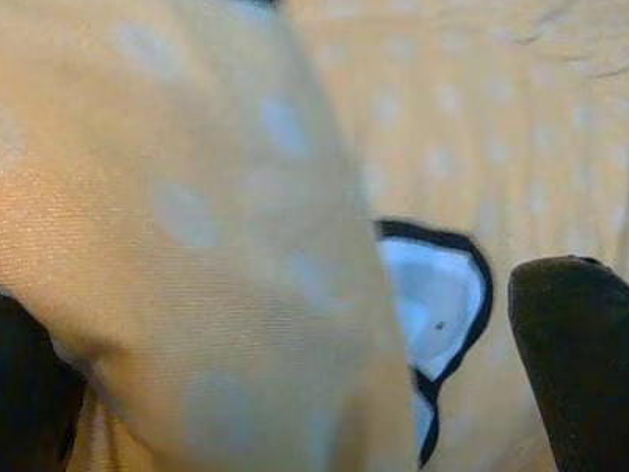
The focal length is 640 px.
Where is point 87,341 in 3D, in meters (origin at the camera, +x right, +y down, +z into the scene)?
(-0.026, 0.012, 0.072)

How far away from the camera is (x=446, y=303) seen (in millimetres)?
222

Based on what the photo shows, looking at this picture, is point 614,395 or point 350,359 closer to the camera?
point 614,395

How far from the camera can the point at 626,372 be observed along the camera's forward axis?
76 millimetres

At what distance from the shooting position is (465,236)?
23.1cm

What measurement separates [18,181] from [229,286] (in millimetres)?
29

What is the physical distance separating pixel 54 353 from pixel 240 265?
0.026m

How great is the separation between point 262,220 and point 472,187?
162 millimetres

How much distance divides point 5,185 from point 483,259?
0.190 m

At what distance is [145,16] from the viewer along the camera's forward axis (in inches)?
3.51

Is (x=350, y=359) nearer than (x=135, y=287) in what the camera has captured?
No

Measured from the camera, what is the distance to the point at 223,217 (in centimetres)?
8.6

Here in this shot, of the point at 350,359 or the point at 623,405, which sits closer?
the point at 623,405

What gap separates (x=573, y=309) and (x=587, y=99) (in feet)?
0.765

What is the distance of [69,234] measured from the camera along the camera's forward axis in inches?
2.80

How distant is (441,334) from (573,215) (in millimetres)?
87

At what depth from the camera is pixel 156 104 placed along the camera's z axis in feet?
0.277

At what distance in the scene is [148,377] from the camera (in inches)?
2.90

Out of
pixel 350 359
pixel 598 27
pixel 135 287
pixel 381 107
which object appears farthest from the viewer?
pixel 598 27

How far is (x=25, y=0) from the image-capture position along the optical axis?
8.0cm

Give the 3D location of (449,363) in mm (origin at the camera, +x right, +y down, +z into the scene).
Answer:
(46, 44, 225)

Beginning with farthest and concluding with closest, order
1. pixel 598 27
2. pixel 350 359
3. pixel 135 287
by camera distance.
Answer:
1. pixel 598 27
2. pixel 350 359
3. pixel 135 287

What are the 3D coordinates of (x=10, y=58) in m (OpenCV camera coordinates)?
(-0.038, -0.022, 0.075)
